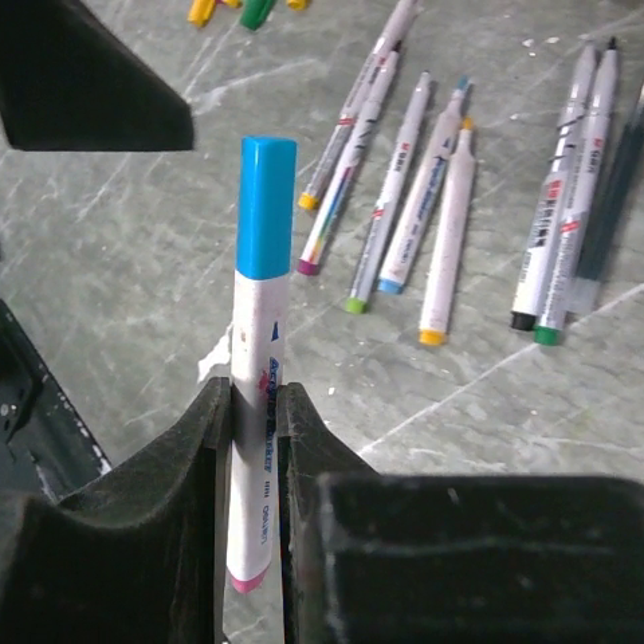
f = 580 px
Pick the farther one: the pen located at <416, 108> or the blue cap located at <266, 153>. the pen
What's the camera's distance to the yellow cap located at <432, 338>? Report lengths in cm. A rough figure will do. ~28 cm
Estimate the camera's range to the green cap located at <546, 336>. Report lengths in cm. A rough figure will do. ~25 cm
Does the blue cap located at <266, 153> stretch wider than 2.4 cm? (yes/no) no
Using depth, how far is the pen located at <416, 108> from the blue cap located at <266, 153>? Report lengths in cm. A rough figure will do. ~20 cm
